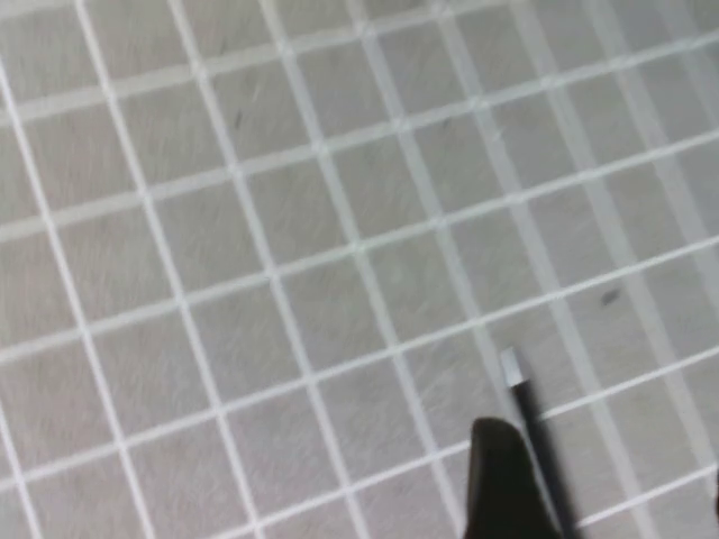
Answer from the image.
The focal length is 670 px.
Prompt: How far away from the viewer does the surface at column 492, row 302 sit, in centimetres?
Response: 30.9 centimetres

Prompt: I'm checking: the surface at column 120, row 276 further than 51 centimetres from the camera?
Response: No

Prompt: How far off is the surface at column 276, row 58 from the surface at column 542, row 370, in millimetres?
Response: 183 millimetres

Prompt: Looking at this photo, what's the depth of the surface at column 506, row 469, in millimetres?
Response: 94 millimetres

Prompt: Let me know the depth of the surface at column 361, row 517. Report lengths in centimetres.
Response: 27.5 centimetres

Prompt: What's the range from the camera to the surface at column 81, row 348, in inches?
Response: 10.0 inches

